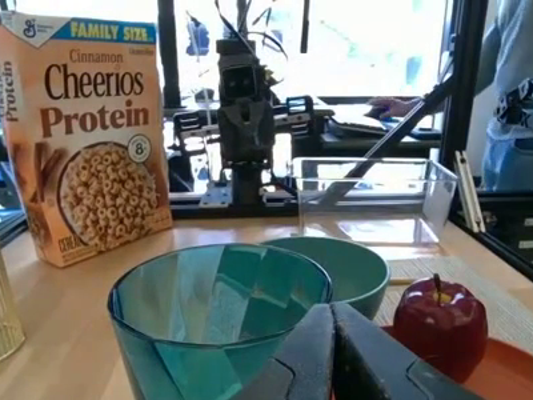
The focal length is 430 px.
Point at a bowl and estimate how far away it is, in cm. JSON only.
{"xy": [211, 302], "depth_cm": 21.1}
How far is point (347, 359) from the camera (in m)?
0.08
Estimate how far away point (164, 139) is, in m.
0.63
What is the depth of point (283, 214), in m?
0.76
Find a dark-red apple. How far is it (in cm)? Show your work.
Position in the image: (439, 318)
Opposite edges: (403, 294), (484, 352)
Span in pixels = sqrt((484 - 403)^2 + (352 - 294)^2) = 100 px
Real span: about 6.9 cm
Depth = focal length * real span / span in pixels = 430 * 6.9 / 100 = 29.7 cm
